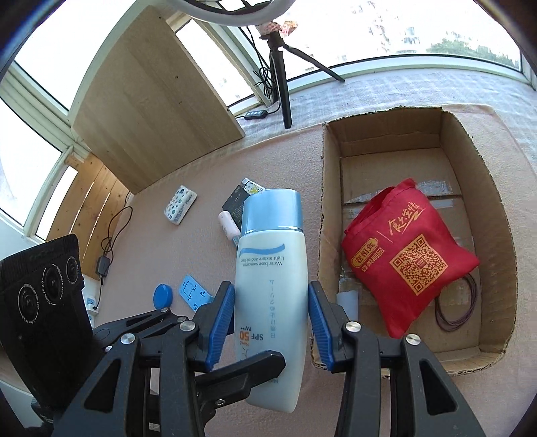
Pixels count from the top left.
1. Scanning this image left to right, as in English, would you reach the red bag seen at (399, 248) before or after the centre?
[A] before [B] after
B
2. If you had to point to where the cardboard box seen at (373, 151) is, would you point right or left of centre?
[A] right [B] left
A
